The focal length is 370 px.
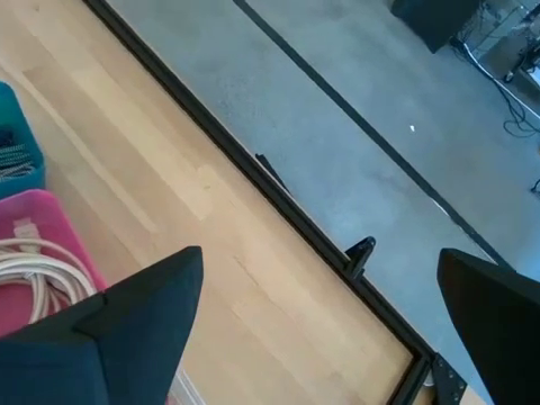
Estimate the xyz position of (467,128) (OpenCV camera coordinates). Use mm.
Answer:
(1257, -469, 2245)

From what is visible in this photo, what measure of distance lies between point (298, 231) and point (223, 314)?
162 millimetres

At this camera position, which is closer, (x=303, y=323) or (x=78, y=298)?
(x=78, y=298)

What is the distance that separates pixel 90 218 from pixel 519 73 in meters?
3.22

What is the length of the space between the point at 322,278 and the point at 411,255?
1294mm

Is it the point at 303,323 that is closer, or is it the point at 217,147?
the point at 303,323

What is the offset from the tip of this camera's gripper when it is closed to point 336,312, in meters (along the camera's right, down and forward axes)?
(0.077, 0.135, 0.397)

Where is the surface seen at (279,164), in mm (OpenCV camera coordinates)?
(45, -169, 1643)

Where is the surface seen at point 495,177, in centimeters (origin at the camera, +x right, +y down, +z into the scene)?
(137.0, -15.4, 213.2)

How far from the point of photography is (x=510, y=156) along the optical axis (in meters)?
2.27

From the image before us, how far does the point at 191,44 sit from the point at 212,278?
1.59 m

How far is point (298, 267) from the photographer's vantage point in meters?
0.52

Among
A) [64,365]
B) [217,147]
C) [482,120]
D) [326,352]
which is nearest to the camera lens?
[64,365]

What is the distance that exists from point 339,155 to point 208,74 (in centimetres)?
73.2

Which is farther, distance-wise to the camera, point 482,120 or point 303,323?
point 482,120

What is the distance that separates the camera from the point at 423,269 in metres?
1.66

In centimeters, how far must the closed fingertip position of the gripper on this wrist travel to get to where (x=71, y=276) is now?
33.4

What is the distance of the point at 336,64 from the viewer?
2.08 meters

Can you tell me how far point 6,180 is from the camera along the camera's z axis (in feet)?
1.26

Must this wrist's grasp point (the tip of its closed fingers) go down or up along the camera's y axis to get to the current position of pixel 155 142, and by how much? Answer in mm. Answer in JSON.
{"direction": "up", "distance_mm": 103}

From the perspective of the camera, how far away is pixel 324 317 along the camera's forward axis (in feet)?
1.63

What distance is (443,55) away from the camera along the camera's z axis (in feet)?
8.25

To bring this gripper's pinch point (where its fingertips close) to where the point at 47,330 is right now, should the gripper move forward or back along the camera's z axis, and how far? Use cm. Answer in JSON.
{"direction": "back", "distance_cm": 4.7}

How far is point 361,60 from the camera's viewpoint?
2.18 metres

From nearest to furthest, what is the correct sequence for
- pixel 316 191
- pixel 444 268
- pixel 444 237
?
pixel 444 268 < pixel 316 191 < pixel 444 237

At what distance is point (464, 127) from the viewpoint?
2.24 meters

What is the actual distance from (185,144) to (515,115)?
2.78m
